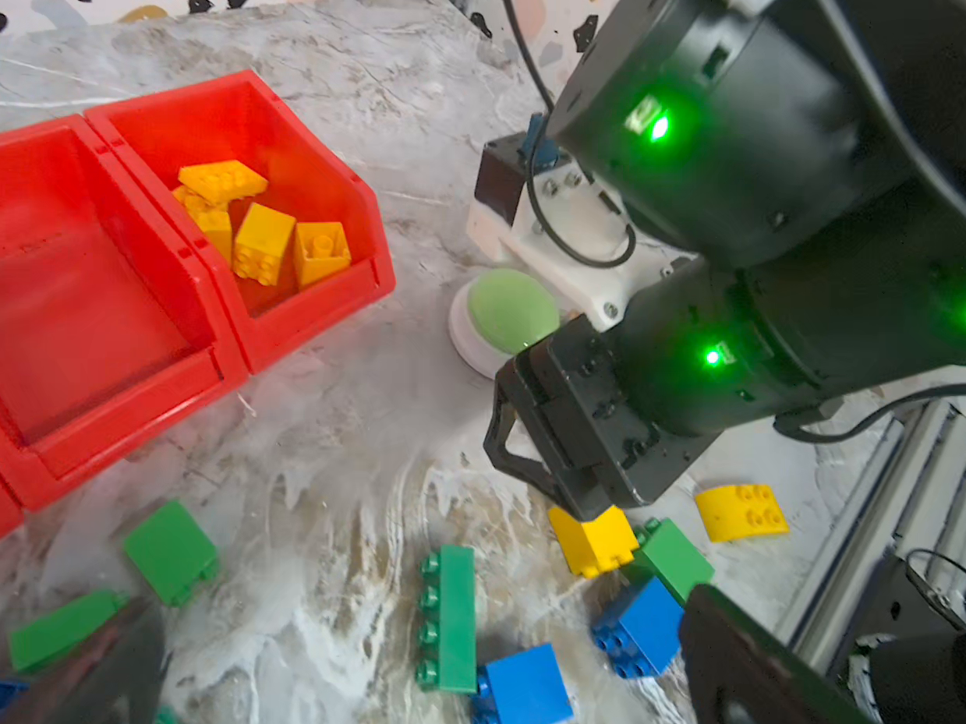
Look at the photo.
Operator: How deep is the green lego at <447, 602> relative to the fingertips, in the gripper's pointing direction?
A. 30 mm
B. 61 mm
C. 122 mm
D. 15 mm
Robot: C.
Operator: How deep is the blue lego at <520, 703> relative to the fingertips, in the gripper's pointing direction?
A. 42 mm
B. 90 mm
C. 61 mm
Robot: B.
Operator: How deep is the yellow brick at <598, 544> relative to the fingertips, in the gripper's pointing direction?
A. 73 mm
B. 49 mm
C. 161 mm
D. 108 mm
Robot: C.
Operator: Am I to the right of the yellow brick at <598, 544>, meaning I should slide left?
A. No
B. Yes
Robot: A.
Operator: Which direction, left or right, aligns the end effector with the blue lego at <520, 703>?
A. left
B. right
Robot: B.
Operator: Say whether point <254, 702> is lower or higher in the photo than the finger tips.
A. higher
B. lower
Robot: B.
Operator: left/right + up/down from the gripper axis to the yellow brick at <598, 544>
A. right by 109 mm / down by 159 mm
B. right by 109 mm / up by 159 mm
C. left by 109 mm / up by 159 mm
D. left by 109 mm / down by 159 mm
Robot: A.
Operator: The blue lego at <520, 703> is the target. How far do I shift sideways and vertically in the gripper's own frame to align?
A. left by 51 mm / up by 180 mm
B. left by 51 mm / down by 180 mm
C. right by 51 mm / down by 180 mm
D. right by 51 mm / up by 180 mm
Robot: C.
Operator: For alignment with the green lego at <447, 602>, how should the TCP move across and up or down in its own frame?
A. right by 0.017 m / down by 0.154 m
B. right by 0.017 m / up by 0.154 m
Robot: A.
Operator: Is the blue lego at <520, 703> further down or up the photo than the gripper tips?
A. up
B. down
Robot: B.
